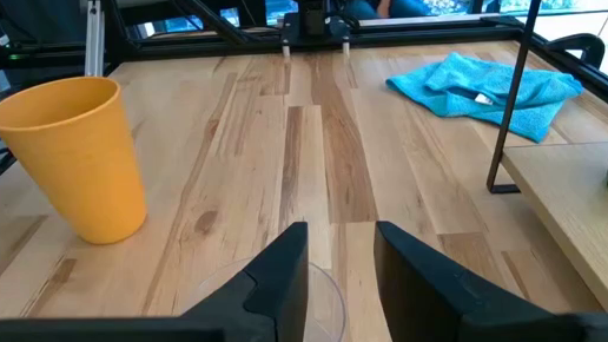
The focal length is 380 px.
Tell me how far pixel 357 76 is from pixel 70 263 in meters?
0.458

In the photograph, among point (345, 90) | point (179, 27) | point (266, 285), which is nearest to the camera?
point (266, 285)

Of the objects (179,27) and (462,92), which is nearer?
(462,92)

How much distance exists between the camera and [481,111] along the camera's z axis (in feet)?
1.537

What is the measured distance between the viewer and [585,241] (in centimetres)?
24.1

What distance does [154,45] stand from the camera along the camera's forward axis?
747 mm

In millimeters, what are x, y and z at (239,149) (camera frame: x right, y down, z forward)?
(-74, -25, 445)

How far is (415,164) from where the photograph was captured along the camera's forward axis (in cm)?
39.9

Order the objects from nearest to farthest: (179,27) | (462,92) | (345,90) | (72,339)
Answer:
(72,339) < (462,92) < (345,90) < (179,27)

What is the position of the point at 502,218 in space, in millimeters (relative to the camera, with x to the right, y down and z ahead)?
(171, 41, 325)

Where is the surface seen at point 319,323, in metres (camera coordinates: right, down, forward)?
(0.011, 0.103, 0.257)

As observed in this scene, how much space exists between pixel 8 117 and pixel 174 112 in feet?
0.865

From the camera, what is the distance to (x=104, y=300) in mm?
282

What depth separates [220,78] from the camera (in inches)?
24.68

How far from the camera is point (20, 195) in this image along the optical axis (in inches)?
15.57

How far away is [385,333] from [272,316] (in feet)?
0.710

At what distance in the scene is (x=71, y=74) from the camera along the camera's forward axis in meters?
0.729

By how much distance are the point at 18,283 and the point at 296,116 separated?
336 mm

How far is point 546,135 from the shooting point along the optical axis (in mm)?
429

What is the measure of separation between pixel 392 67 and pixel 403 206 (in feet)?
1.127

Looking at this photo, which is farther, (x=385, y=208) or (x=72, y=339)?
(x=385, y=208)

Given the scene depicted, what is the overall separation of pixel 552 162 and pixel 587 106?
23.7 cm

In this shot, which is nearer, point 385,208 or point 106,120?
point 106,120
